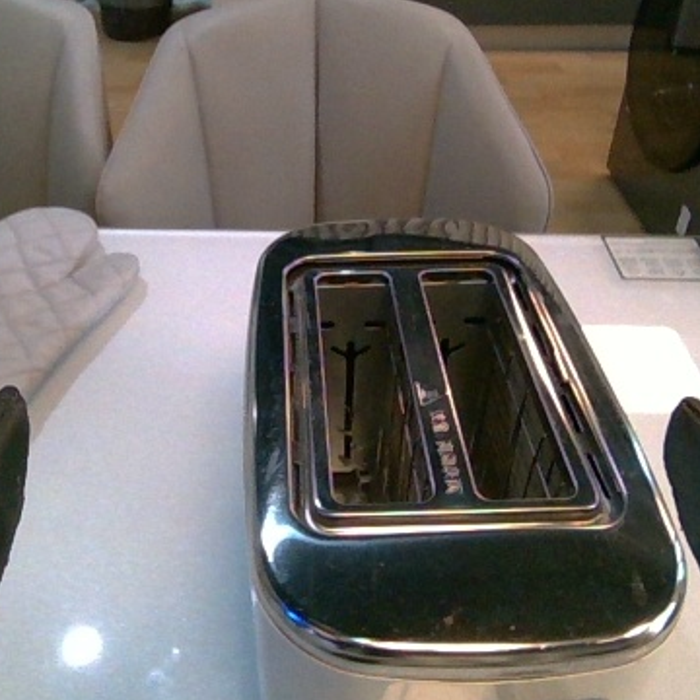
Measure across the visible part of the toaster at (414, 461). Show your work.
Physical span ~ 15.1 cm
Edges: (245, 461), (644, 461)
Span in the image = 644 - 245 = 399 px
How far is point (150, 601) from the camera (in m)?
0.449
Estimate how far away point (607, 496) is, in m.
0.282
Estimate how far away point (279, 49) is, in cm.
89.9
